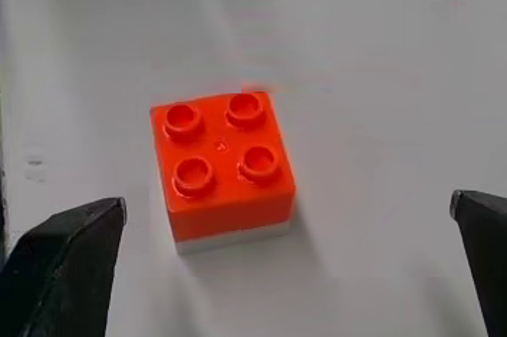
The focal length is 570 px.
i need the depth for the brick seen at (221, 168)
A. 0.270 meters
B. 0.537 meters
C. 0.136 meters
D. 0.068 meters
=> C
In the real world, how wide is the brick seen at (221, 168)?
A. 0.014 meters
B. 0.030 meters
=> B
